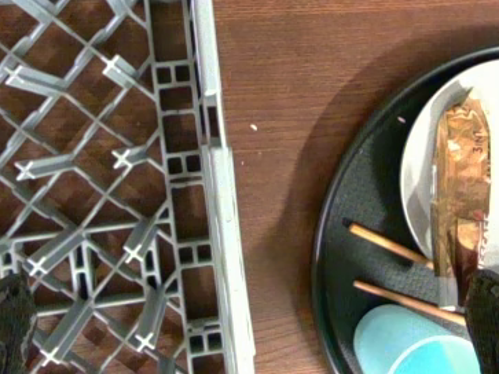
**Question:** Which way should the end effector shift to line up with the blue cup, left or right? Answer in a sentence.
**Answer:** In the photo, the blue cup is found to the right of the gripper.

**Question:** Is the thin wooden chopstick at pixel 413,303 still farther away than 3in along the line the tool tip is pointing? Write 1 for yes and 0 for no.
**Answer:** 1

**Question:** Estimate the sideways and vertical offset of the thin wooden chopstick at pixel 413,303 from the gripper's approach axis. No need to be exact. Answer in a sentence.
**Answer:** In the gripper's frame, pointing the fingers straight at the thin wooden chopstick at pixel 413,303 calls for a shift of 5in right and 8in down.

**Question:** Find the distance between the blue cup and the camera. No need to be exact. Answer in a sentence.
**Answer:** The blue cup appears at a camera distance of 12in.

